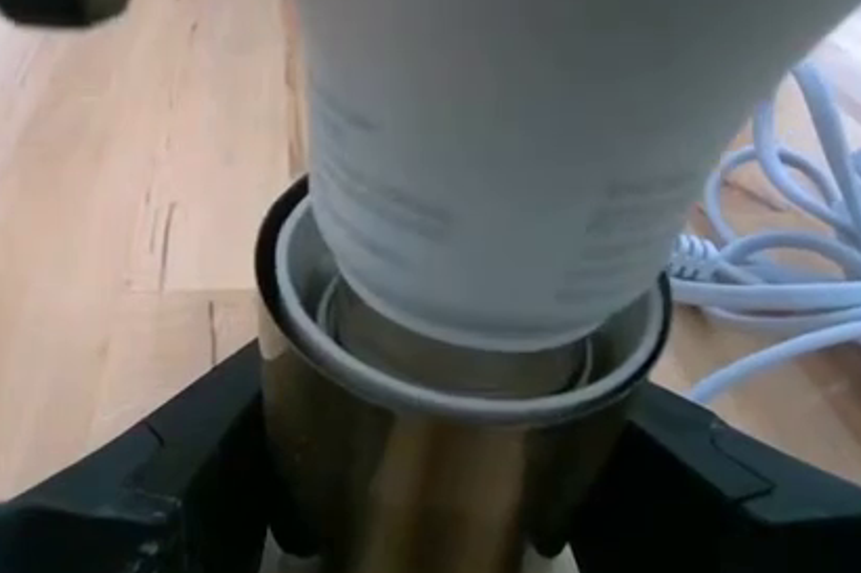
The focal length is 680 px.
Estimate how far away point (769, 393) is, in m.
0.15
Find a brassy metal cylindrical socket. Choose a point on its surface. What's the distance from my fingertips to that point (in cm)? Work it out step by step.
Where the fingertips would meet: pixel (419, 368), depth ~ 11.0 cm
Brassy metal cylindrical socket: pixel (442, 441), depth ~ 6.5 cm
Ahead = object depth - fingertip depth = 6.5 - 11.0 = -4.5 cm
Right of the fingertips ~ -0.2 cm
Down from the fingertips ~ -0.1 cm
Straight-line distance = sqrt(ahead**2 + right**2 + down**2) = sqrt((-4.5)**2 + (-0.2)**2 + (-0.1)**2) = 4.5 cm
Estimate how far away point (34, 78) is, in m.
0.25
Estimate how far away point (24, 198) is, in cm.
19.5
